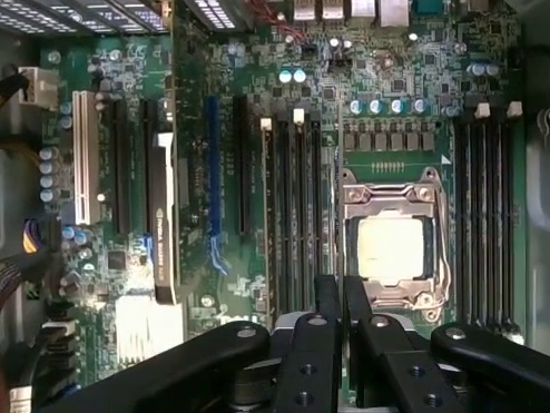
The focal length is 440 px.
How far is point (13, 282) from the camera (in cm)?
22.1
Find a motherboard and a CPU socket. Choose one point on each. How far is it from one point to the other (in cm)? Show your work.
Motherboard: at (223, 168), depth ≈ 29.3 cm
CPU socket: at (396, 224), depth ≈ 28.4 cm
Difference in the image plane ≈ 12.0 cm
Depth difference = 29.3 - 28.4 = 0.9 cm
Distance = √(difference in the image plane² + depth difference²) = √(12.0² + 0.9²) = 12.0 cm
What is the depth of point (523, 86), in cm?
28.7
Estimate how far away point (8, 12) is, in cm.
23.7
